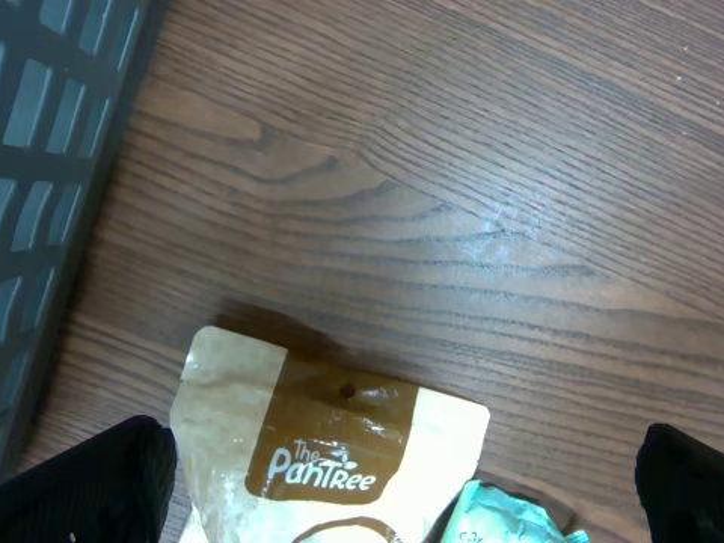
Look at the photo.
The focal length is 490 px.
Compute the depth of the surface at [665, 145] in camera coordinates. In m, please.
About 0.244 m
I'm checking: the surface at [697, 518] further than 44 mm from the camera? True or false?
True
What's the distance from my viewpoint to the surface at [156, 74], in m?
About 0.246 m
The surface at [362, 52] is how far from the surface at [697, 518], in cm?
About 23.1 cm
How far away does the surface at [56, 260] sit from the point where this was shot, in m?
About 0.208 m
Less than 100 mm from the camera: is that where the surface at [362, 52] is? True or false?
False
